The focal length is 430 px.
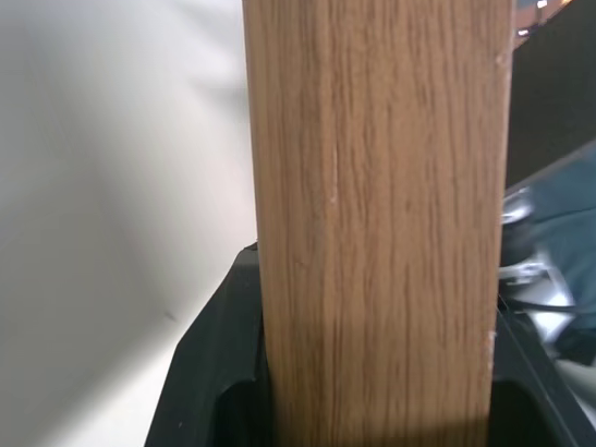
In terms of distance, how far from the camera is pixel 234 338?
6.2 centimetres

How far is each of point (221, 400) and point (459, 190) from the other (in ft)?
0.131

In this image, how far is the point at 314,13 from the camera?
50 millimetres

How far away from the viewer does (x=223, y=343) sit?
6.2cm

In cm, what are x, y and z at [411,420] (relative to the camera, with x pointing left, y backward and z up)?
(-1.5, -5.6, -2.6)

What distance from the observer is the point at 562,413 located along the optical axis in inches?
2.19

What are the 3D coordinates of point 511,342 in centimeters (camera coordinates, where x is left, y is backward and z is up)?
(-3.3, -6.6, -1.9)

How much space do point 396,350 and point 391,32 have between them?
39 millimetres

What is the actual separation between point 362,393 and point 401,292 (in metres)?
0.014

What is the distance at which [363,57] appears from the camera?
0.168 feet

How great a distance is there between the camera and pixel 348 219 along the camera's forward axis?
53 millimetres

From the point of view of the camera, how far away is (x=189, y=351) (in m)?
0.064

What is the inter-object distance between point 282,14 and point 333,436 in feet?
0.177

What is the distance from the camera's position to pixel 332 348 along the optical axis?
55 millimetres

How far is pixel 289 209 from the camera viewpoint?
55 millimetres

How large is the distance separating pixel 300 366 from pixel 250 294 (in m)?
0.017

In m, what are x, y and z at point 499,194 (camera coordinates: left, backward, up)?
(-0.025, -0.053, 0.004)
